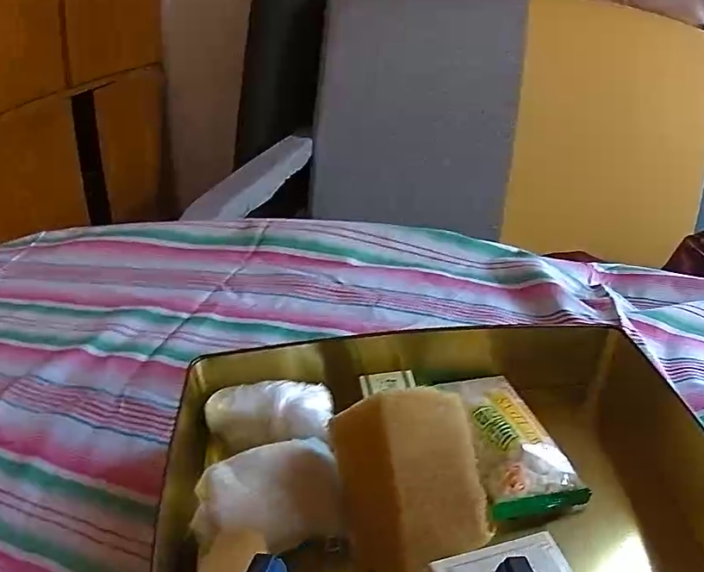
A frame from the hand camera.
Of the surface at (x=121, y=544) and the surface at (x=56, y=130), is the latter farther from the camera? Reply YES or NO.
YES

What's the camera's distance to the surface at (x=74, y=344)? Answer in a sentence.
It's about 40.5 centimetres away.

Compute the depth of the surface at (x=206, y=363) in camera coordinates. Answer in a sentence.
It's about 29.6 centimetres away.

